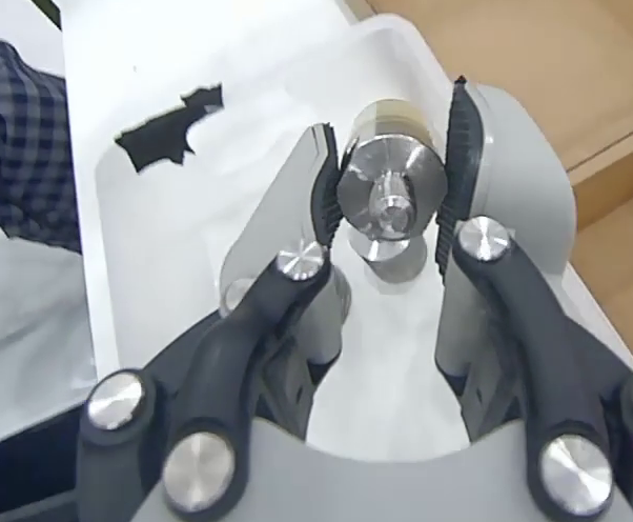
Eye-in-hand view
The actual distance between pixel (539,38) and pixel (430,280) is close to 20 cm.
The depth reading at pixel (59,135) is 54 cm.
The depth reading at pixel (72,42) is 51 cm.
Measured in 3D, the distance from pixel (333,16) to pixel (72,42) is 28 cm.
